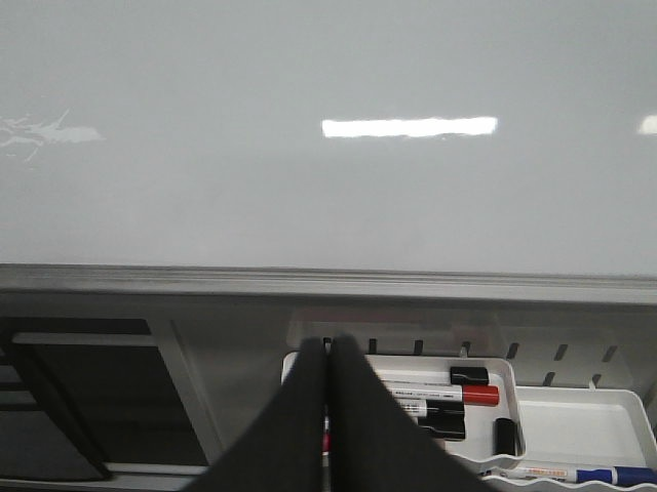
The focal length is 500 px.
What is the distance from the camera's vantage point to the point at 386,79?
0.984ft

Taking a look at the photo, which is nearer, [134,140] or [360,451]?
[360,451]

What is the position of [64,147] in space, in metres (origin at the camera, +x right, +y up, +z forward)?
(-0.175, 0.057, 0.331)

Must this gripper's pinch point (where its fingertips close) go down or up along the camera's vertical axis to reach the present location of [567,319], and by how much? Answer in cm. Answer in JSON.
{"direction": "down", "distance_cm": 2.8}

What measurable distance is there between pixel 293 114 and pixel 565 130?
0.162 meters

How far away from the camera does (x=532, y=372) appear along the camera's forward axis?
0.451 meters

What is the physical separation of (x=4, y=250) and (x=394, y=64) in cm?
29.0

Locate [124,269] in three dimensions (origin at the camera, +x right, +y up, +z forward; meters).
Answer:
(-0.141, -0.023, 0.344)

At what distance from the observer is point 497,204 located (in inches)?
12.38

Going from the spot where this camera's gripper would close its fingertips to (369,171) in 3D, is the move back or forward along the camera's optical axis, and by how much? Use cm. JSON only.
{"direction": "forward", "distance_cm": 19.9}

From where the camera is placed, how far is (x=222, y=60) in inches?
12.08

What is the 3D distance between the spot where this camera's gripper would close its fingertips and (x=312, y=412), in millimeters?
37

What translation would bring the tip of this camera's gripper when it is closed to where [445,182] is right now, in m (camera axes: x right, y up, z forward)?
(0.069, 0.064, 0.196)

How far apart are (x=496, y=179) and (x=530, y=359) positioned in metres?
0.203

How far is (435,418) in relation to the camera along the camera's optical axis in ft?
1.353

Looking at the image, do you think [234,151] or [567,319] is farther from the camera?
[567,319]

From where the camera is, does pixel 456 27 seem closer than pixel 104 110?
Yes

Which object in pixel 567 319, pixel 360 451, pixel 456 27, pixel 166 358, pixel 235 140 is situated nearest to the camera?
pixel 360 451

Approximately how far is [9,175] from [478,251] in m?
0.314

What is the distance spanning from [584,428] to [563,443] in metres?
0.026

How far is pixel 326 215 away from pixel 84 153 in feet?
0.535

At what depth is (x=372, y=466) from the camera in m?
0.066

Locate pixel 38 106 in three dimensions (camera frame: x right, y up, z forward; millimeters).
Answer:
(-189, 83, 326)

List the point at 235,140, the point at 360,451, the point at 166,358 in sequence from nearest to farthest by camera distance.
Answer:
the point at 360,451 < the point at 235,140 < the point at 166,358

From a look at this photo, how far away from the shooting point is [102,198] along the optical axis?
0.336 m

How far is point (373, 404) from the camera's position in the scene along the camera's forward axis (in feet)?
0.272

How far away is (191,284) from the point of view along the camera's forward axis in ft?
1.108
